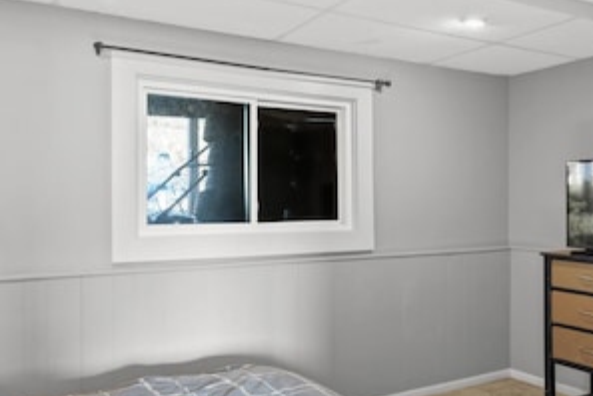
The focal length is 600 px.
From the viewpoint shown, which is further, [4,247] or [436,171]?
[436,171]

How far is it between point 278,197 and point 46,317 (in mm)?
1441

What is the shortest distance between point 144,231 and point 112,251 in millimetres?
205

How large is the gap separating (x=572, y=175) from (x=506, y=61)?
873 mm

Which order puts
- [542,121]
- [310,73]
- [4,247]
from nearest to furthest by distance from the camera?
[4,247] < [310,73] < [542,121]

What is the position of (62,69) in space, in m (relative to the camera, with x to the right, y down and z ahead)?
(-1.11, -0.61, 2.90)

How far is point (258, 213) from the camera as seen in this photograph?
352 cm

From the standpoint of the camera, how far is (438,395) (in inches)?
158

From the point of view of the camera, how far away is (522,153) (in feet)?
14.4

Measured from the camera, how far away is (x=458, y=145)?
13.9 ft

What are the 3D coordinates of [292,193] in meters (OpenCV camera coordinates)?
(-0.02, -0.03, 3.67)

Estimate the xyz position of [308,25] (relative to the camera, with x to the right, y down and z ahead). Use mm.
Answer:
(65, -894, 3132)

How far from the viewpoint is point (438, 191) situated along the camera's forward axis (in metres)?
4.13

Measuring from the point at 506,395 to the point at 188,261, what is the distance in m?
2.36

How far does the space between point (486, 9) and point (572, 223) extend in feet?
4.90

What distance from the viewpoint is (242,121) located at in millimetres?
3481

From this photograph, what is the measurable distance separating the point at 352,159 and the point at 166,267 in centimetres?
136

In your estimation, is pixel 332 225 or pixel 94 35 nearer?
pixel 94 35

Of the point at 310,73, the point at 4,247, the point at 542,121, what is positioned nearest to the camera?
the point at 4,247

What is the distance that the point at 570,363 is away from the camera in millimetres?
3449

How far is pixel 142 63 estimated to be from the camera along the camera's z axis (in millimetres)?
3083

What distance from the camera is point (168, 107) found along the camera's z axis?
10.7 feet

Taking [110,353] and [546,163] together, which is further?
[546,163]
